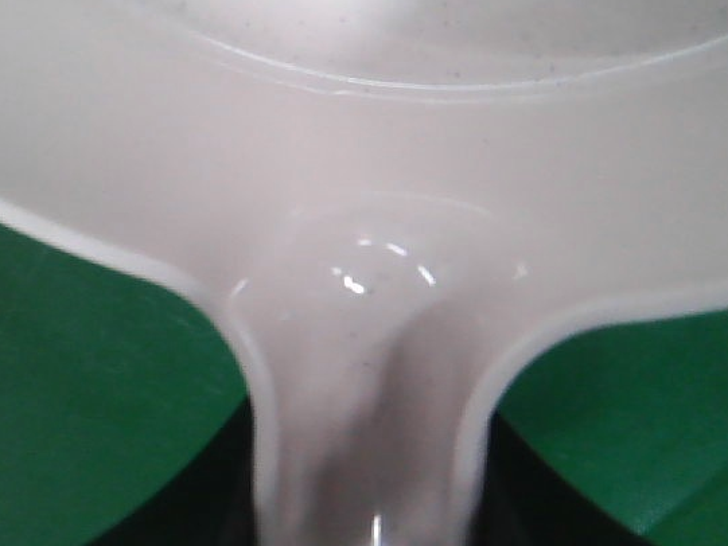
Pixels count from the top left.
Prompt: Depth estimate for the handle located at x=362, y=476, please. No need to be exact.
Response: 0.10 m

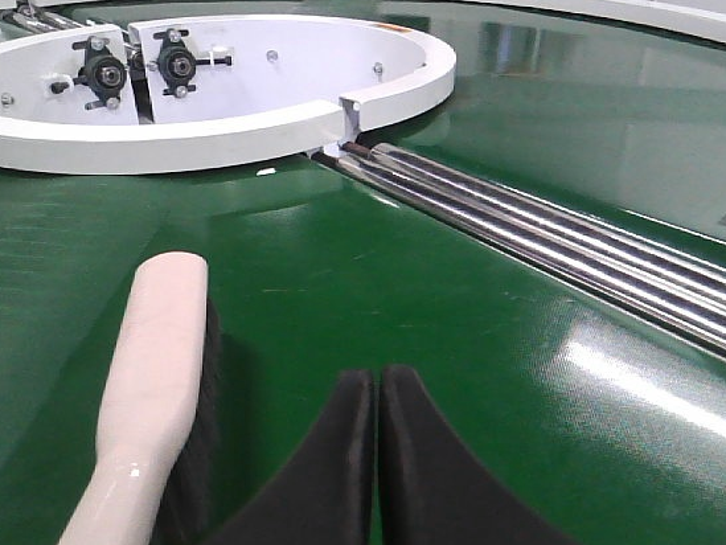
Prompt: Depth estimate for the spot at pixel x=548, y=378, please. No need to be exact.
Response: 0.35 m

